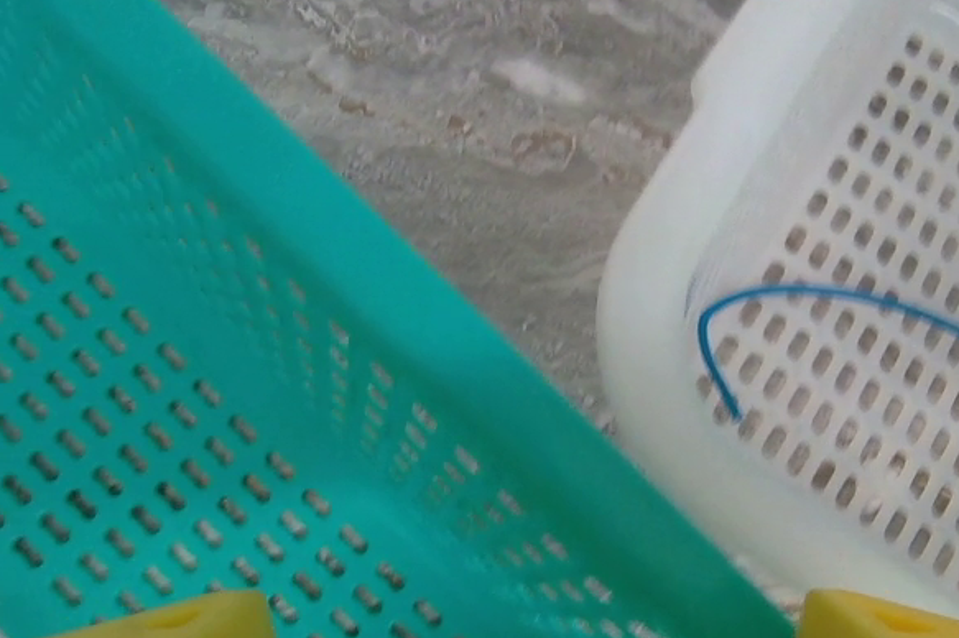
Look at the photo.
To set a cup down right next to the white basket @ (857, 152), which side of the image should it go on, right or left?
Right.

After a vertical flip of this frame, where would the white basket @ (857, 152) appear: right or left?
Right.

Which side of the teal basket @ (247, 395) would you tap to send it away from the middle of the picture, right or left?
Right.

